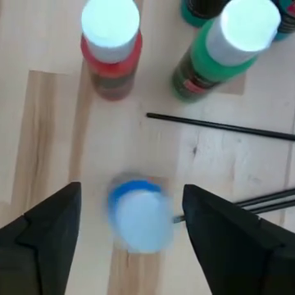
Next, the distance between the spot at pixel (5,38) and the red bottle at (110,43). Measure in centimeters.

14.2

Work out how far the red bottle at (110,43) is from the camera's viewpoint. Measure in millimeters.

121

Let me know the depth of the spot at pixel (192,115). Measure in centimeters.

22.5

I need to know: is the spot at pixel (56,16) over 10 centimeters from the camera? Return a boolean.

True

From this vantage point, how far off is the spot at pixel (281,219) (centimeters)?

23.0

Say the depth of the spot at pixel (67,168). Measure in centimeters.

21.1

